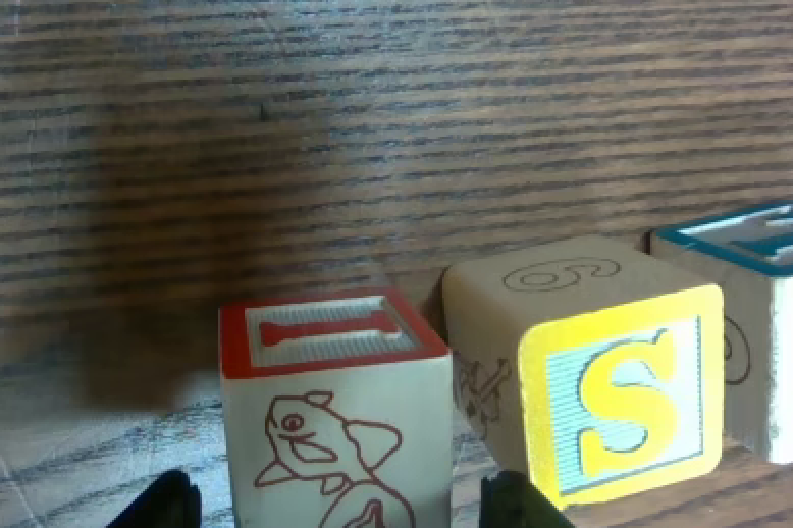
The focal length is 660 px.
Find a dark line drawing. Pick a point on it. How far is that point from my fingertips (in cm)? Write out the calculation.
Where the fingertips would meet: pixel (326, 509), depth ≈ 9.5 cm
Dark line drawing: pixel (555, 274), depth ≈ 10.0 cm
Ahead = object depth − fingertip depth = 10.0 − 9.5 = 0.5 cm
Right of the fingertips ≈ 3.5 cm
Down from the fingertips ≈ -3.4 cm
Distance = √(ahead² + right² + down²) = √(0.5² + 3.5² + (-3.4)²) = 4.9 cm
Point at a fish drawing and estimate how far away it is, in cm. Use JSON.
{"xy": [333, 449], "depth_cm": 8.4}
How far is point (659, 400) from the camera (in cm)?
9.0
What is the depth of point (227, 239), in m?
0.10
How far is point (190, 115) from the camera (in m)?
0.10
